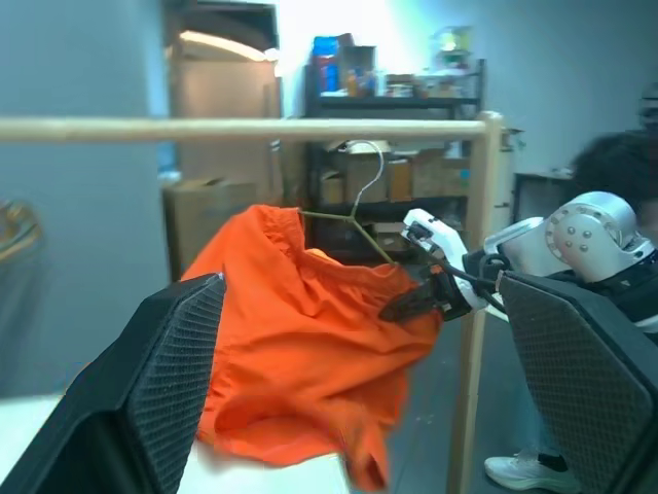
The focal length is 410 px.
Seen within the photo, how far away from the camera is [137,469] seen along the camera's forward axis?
63 mm

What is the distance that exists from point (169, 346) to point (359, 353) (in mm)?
394

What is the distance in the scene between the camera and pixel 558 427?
7.9cm

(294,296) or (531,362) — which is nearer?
(531,362)

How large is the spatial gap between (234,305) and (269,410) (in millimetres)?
113

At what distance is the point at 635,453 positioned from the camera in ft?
0.201

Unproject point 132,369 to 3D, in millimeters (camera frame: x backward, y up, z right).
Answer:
(-63, -19, -31)

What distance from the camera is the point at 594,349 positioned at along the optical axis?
0.069 metres

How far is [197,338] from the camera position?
3.33 inches

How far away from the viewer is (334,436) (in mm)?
380

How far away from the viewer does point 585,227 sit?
0.326 metres

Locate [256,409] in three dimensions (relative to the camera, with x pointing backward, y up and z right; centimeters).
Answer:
(-39.9, -15.9, -7.1)

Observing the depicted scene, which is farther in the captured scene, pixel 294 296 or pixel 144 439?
pixel 294 296

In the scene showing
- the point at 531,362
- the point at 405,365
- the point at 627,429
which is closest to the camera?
the point at 627,429

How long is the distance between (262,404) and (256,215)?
8.29 inches

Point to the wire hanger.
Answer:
(354, 219)

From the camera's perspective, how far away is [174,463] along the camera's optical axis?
71 mm

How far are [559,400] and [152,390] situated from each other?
0.075 meters
